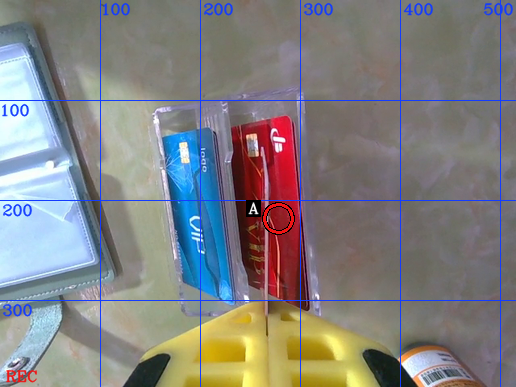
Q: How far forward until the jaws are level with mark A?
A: 5.4 centimetres
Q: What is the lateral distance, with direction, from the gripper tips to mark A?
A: right: 0.6 centimetres
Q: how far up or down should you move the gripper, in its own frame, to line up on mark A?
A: up: 0.3 centimetres
